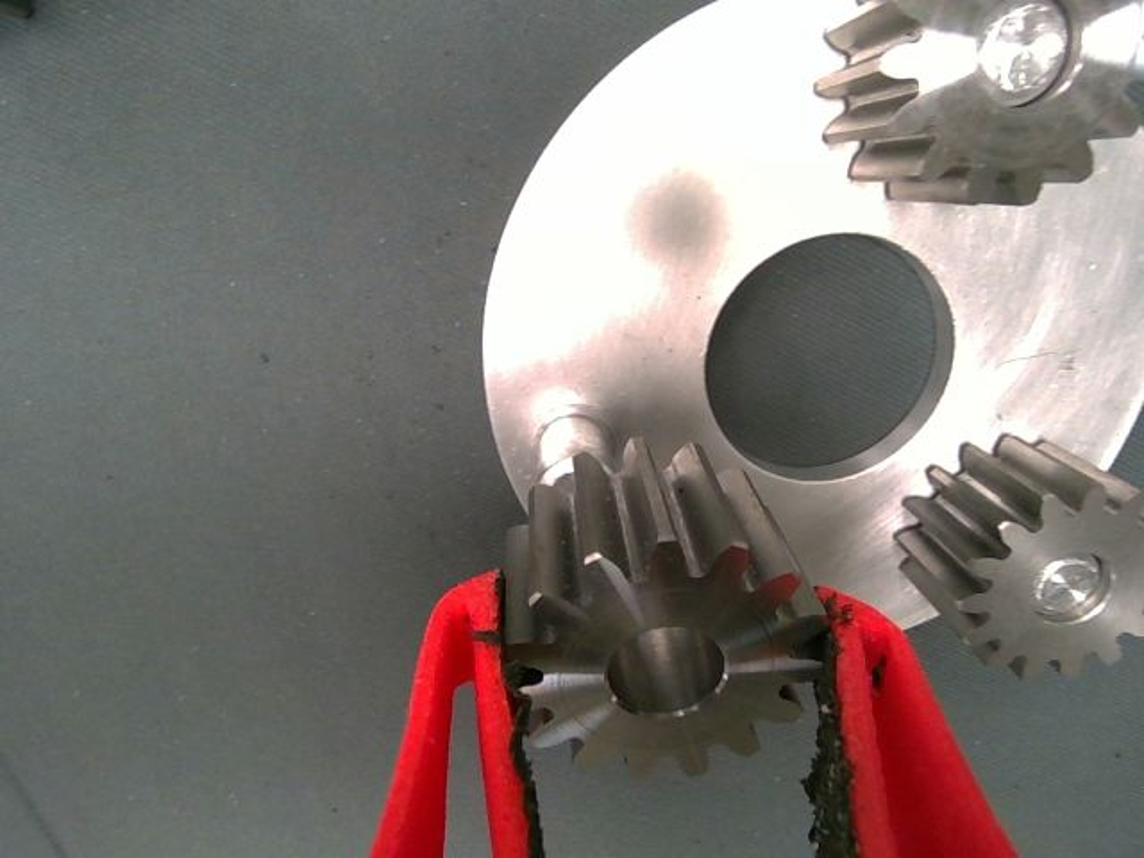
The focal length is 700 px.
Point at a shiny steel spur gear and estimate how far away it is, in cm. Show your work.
Pixel: (1023, 546)
Edge pixels: (1020, 440), (1020, 674)
Size in the image = 674 - 440 = 234 px
True size ~ 4.7 cm
Distance = focal length * true size / size in the image = 700 * 4.7 / 234 = 14.1 cm
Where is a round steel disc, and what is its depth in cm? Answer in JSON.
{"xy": [692, 168], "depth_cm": 12.7}
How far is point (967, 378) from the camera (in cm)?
14.6
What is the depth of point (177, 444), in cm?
15.0
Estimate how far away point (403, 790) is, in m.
0.07
